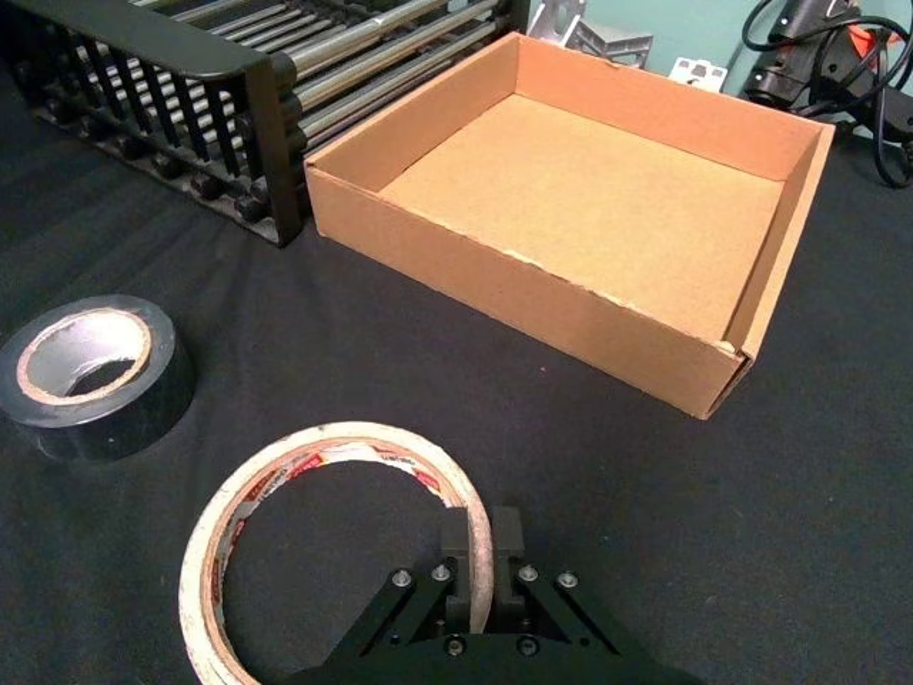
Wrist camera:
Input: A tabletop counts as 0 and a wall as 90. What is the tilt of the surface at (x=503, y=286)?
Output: 88°.
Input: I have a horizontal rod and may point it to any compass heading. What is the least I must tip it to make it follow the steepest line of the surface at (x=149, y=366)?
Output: 6°.
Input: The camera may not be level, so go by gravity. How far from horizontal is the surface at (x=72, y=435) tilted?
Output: 88°.
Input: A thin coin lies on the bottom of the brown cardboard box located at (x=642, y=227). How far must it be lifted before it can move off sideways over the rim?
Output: 37 millimeters.
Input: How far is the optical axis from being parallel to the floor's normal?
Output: 41°.
